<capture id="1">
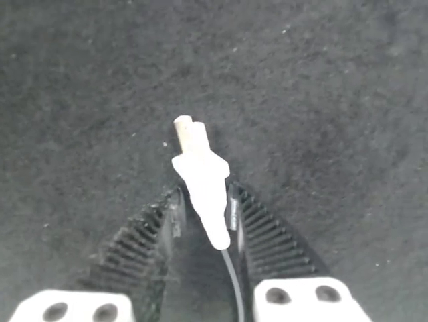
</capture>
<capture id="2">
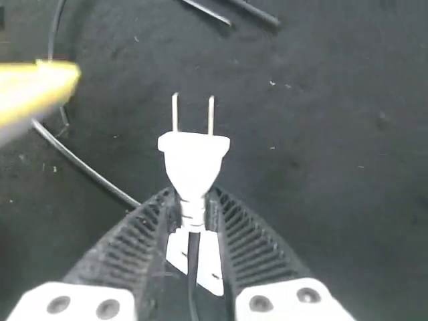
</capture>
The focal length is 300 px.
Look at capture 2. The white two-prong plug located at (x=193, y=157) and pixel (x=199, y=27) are 13.5 cm apart.
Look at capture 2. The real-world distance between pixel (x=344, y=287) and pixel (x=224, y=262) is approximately 15.4 cm.
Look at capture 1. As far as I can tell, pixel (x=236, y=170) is 12.3 cm from the camera.
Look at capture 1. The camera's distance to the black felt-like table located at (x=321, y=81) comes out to 11.6 cm.
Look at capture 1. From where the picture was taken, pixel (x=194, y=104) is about 11.1 cm away.
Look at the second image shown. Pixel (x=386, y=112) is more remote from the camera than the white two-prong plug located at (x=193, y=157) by 11.0 cm.
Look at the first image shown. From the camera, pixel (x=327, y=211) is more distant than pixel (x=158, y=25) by 3.7 cm.
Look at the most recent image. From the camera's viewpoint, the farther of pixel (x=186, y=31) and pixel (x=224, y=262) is pixel (x=186, y=31).
